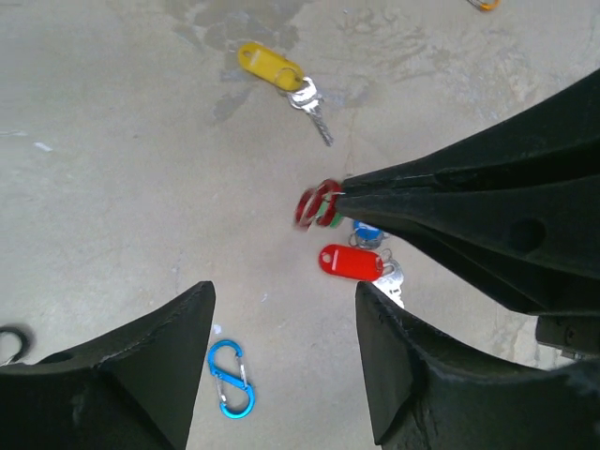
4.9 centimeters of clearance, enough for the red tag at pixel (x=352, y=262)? yes
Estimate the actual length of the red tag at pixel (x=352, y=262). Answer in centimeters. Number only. 4.8
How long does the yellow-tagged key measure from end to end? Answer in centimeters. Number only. 5.0
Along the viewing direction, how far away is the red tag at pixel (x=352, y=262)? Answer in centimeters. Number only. 26.4
